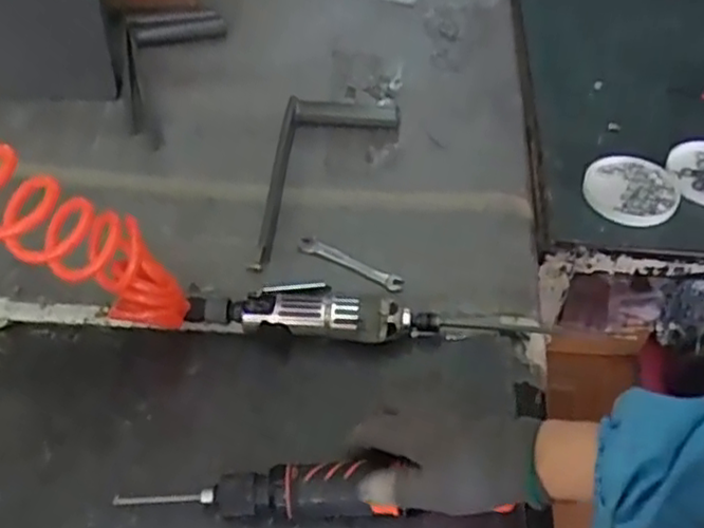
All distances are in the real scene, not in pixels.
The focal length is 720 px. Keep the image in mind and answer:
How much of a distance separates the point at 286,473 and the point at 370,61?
0.716 metres

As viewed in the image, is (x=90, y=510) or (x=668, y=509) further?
(x=90, y=510)

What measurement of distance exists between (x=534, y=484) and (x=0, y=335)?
52.5cm

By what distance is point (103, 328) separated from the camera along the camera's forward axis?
0.715 m

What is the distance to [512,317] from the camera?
69.6cm

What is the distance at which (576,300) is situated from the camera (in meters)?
1.163

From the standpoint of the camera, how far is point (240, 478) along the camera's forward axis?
22.30 inches

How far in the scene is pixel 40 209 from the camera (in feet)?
1.678

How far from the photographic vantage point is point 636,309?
1155 mm

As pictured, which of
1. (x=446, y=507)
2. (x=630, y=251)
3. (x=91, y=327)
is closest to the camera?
(x=446, y=507)

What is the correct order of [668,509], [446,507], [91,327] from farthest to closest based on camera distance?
[91,327] → [446,507] → [668,509]

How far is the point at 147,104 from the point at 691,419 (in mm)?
782

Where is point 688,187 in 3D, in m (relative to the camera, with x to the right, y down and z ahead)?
(0.404, -0.092, 0.868)

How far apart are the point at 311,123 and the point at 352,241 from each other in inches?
9.82

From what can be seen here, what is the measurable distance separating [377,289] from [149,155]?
372 millimetres

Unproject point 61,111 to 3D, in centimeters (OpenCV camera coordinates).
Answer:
(-38.3, -20.2, 95.6)

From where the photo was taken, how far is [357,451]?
0.568 meters

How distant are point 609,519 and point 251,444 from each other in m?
0.299

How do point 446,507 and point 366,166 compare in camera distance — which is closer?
point 446,507

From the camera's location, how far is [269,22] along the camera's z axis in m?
1.420

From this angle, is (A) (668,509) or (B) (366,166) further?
(B) (366,166)

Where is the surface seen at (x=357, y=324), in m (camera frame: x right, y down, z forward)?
(0.005, 0.056, 0.666)

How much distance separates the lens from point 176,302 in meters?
0.632
